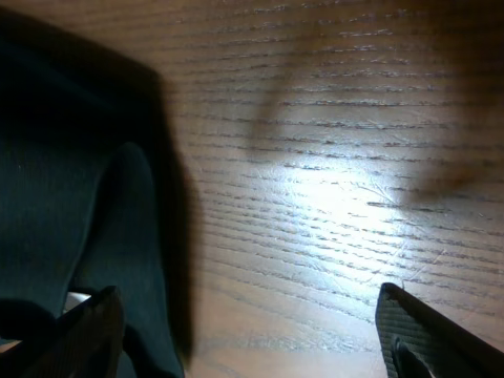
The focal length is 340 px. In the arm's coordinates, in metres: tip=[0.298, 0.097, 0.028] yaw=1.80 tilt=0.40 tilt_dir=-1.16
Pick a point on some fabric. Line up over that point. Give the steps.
Fabric: pixel (37, 156)
Where the gripper would land: (291, 229)
Error right in the image ~ -0.096 m
Error up in the image ~ 0.023 m
Image right, in the arm's axes = (cos(yaw), sin(yaw)) = (cos(1.80), sin(1.80)) = (-0.227, 0.974)
Image up, in the arm's axes = (-sin(yaw), cos(yaw)) = (-0.974, -0.227)
Move = error right * image right + error up * image up = -0.096 * (-0.227, 0.974) + 0.023 * (-0.974, -0.227) = (-0.001, -0.099) m
Goal = tip + move = (0.298, 0.097) + (-0.001, -0.099) = (0.297, -0.002) m
Length of the move = sqrt((-0.001)**2 + (-0.099)**2) = 0.099 m
Already lined up (within 0.02 m)? 0.099 >= 0.02, so no
